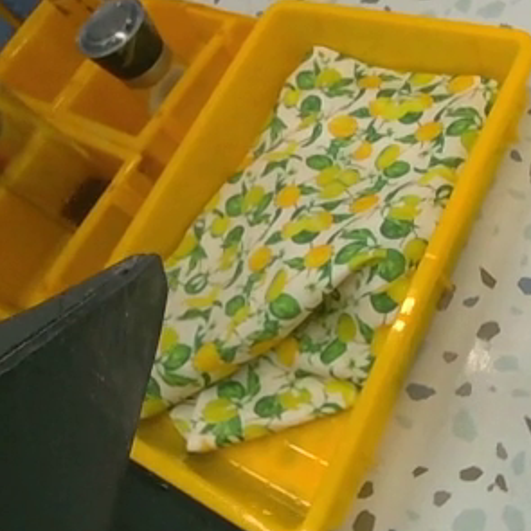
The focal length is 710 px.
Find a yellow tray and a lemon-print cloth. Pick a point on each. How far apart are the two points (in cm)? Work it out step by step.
Yellow tray: at (287, 485), depth ≈ 46.1 cm
Lemon-print cloth: at (290, 269), depth ≈ 47.6 cm
Difference in the image plane ≈ 14.0 cm
Depth difference = 47.6 − 46.1 = 1.5 cm
Straight-line distance = √(difference in the image plane² + depth difference²) = √(14.0² + 1.5²) = 14.1 cm
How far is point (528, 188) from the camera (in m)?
0.515
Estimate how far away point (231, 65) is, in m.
0.592
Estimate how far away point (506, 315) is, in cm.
47.3
